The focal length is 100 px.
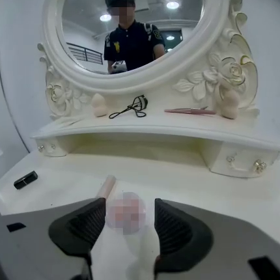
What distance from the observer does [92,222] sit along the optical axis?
6.0 centimetres

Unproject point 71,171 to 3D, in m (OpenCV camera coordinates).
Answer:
(-0.162, 0.074, 0.195)

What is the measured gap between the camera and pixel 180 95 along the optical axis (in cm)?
21.9

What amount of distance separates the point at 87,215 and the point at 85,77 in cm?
30.3

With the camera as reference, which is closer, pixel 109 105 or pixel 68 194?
pixel 68 194

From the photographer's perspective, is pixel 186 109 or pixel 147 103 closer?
pixel 186 109

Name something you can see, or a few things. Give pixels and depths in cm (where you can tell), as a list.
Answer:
- black lipstick (25,179)
- small round pinkish compact (126,207): 12.2 cm
- eyelash curler (129,107): 23.0 cm
- pale tube (107,186): 14.9 cm

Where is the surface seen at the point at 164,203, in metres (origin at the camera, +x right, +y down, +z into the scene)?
(0.025, 0.060, 0.082)

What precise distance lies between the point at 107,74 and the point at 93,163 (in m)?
0.23

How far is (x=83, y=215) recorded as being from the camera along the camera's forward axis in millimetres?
52

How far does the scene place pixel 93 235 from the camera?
5.7cm

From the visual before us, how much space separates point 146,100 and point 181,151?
0.15m

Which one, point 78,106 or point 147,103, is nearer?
point 147,103

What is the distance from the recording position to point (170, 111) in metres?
0.21

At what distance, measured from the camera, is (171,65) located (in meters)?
0.18

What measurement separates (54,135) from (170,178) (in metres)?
0.28

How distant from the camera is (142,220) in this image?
105mm

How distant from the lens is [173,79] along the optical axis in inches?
7.89
